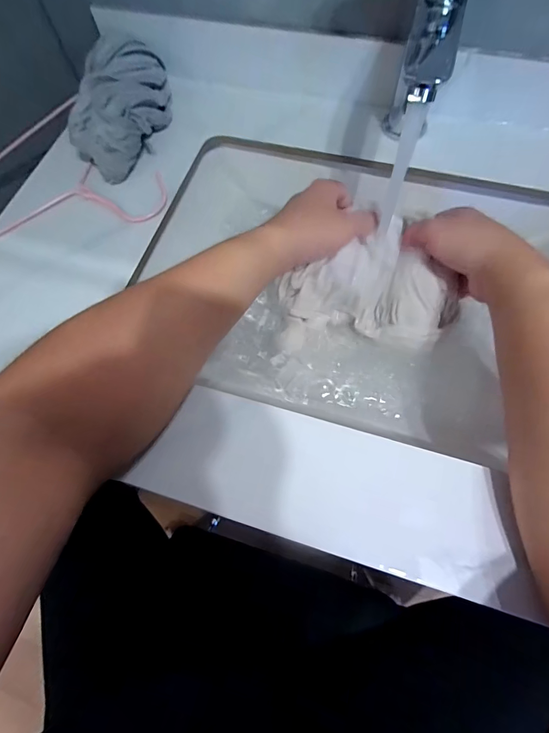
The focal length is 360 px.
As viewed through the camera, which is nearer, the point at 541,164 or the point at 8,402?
the point at 8,402

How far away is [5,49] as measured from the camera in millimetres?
443

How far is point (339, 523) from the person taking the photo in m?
0.27

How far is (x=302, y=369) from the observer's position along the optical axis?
0.41m

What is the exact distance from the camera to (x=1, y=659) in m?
0.18

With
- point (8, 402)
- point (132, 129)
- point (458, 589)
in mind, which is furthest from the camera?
point (132, 129)

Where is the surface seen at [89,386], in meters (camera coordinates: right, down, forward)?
(-0.118, 0.013, 0.231)

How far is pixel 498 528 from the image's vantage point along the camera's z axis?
0.26 metres

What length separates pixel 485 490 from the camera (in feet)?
0.88

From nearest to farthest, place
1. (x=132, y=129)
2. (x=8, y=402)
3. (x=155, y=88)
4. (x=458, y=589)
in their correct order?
(x=8, y=402), (x=458, y=589), (x=132, y=129), (x=155, y=88)

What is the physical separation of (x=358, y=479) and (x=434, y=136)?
0.40 meters

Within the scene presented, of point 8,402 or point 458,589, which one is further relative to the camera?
point 458,589

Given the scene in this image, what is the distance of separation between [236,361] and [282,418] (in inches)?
5.77

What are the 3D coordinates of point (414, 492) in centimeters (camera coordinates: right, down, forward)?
(10.4, 9.4, 27.0)

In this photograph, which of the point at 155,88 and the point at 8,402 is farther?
the point at 155,88

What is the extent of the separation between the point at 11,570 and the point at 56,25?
0.65m

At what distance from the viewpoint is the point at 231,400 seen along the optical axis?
29.5cm

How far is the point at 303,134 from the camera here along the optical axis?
425mm

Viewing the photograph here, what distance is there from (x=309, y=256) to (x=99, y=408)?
0.23 m

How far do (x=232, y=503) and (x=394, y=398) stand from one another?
8.02 inches

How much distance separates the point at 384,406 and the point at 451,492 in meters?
0.13

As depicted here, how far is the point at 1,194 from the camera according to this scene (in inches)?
17.47

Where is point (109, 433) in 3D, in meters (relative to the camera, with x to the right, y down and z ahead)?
(-0.113, 0.045, 0.246)
